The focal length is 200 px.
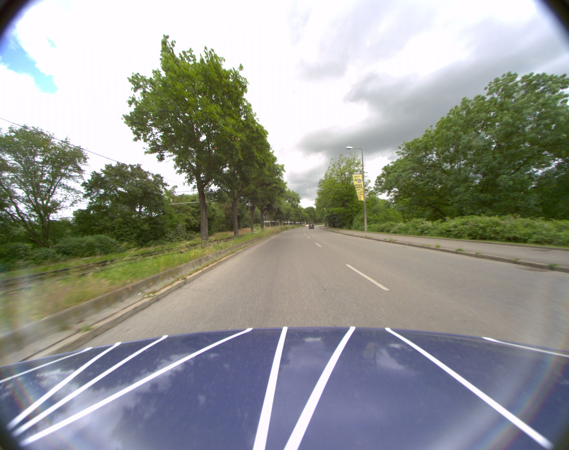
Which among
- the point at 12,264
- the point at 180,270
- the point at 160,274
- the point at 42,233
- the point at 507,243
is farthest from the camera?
the point at 42,233

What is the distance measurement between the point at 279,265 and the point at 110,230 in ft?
83.1

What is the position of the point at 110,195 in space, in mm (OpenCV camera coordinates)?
(-24536, -4375, 28038)

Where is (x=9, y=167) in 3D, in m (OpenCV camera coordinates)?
(-21.47, -4.65, 15.57)

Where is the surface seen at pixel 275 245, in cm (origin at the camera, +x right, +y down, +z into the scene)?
(-85, 152, 1668)

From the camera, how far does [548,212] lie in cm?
2066

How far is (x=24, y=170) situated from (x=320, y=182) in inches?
2111

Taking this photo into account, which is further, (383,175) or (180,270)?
(383,175)

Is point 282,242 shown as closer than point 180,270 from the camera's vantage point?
No

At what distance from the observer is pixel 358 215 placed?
3478 centimetres

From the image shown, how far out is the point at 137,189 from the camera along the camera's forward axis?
24.4m

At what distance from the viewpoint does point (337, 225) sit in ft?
168

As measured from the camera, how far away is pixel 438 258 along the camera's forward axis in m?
7.98

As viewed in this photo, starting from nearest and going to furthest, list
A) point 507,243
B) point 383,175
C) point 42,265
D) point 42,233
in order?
point 507,243 < point 42,265 < point 42,233 < point 383,175

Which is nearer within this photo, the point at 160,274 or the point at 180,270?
the point at 160,274

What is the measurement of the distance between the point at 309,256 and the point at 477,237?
9802 millimetres

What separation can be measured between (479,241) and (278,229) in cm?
3335

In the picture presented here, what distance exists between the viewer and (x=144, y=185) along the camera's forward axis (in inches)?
995

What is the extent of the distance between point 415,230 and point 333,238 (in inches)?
281

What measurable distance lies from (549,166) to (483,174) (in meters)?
5.03

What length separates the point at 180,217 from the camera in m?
38.1

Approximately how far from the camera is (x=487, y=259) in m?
7.15

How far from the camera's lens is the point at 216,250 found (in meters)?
10.2
